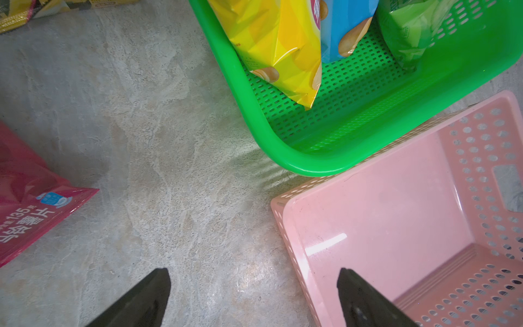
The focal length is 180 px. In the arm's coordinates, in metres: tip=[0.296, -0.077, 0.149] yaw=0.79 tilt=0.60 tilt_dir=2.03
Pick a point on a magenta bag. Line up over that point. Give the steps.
Magenta bag: at (39, 196)
Where the gripper would land: (231, 223)
Gap right in the picture: about -0.157 m
Gap up in the picture: about 0.036 m
Picture right, in the arm's axes = (cos(yaw), sin(yaw)) = (cos(0.79), sin(0.79)) = (0.704, 0.710)
Picture up, in the arm's axes = (-sin(yaw), cos(yaw)) = (-0.710, 0.704)
Move = gap right * picture right + gap up * picture up = -0.157 * (0.704, 0.710) + 0.036 * (-0.710, 0.704) = (-0.136, -0.086) m
Target = tip + move = (0.296, -0.077) + (-0.136, -0.086) = (0.160, -0.163) m
Length of the move = sqrt((-0.136)^2 + (-0.086)^2) = 0.161 m
Lined up before the move (within 0.02 m)? 0.161 >= 0.02, so no
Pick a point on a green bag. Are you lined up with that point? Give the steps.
Green bag: at (409, 19)
Where the gripper would land: (231, 223)
Gap right in the picture: about 0.186 m
Gap up in the picture: about 0.213 m
Picture right, in the arm's axes = (cos(yaw), sin(yaw)) = (cos(0.79), sin(0.79)) = (0.704, 0.710)
Picture up, in the arm's axes = (-sin(yaw), cos(yaw)) = (-0.710, 0.704)
Move = gap right * picture right + gap up * picture up = 0.186 * (0.704, 0.710) + 0.213 * (-0.710, 0.704) = (-0.020, 0.282) m
Target = tip + move = (0.296, -0.077) + (-0.020, 0.282) = (0.276, 0.205) m
Length of the move = sqrt((-0.020)^2 + 0.282^2) = 0.283 m
Lined up (within 0.02 m)? 0.283 >= 0.02, so no
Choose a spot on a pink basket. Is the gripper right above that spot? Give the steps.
Pink basket: at (411, 219)
Where the gripper would land: (231, 223)
Gap right in the picture: about 0.276 m
Gap up in the picture: about -0.006 m (measured parallel to the ground, though from here the point appears above the landing spot)
Picture right, in the arm's axes = (cos(yaw), sin(yaw)) = (cos(0.79), sin(0.79)) = (0.704, 0.710)
Picture up, in the arm's axes = (-sin(yaw), cos(yaw)) = (-0.710, 0.704)
Move = gap right * picture right + gap up * picture up = 0.276 * (0.704, 0.710) + (-0.006) * (-0.710, 0.704) = (0.199, 0.192) m
Target = tip + move = (0.296, -0.077) + (0.199, 0.192) = (0.495, 0.115) m
Length of the move = sqrt(0.199^2 + 0.192^2) = 0.277 m
Lined up (within 0.02 m)? 0.277 >= 0.02, so no
